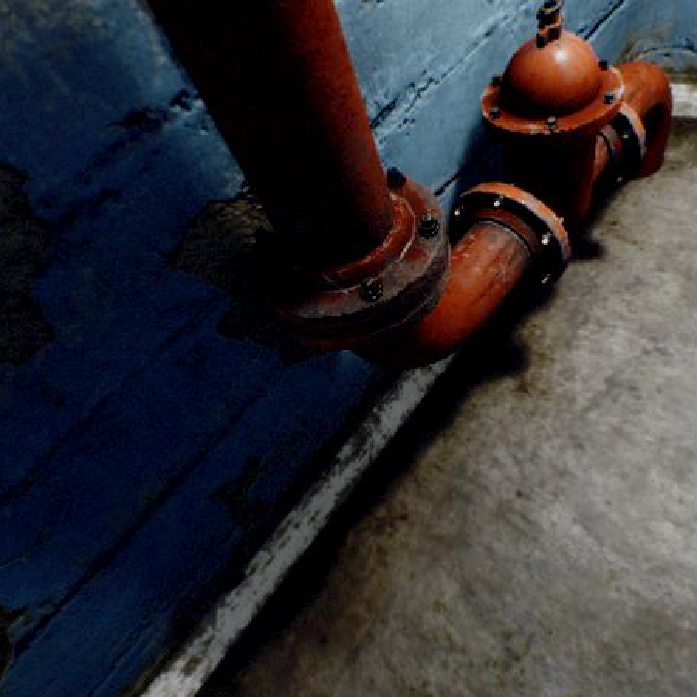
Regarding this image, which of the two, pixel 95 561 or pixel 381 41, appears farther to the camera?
pixel 95 561

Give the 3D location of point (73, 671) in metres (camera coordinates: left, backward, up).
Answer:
(0.62, -1.23, -0.74)

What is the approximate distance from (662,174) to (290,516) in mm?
2069

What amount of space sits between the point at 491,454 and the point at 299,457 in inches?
24.5

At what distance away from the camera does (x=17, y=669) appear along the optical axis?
1.11 meters

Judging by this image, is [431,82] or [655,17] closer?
[431,82]

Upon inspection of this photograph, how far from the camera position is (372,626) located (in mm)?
1462

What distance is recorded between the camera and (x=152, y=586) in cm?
130

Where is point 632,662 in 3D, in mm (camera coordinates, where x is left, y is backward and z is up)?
(-707, -1231, -772)

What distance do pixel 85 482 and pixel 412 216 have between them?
82cm

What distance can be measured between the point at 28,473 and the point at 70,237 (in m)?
0.43

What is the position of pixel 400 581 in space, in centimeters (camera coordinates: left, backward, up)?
(-16, -150, -68)

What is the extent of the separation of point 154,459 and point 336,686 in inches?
32.9

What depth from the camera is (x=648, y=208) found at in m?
1.97

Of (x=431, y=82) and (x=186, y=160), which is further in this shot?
(x=431, y=82)

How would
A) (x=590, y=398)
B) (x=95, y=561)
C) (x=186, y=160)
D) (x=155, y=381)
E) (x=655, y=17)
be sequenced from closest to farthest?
(x=186, y=160) < (x=155, y=381) < (x=95, y=561) < (x=590, y=398) < (x=655, y=17)

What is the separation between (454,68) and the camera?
1269 millimetres

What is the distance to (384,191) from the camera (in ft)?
2.75

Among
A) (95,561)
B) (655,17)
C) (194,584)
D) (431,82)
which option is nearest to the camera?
(95,561)

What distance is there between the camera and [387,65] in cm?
110

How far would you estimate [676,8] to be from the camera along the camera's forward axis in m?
1.93

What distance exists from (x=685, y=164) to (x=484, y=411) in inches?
57.9

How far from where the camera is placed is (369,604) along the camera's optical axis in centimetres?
149
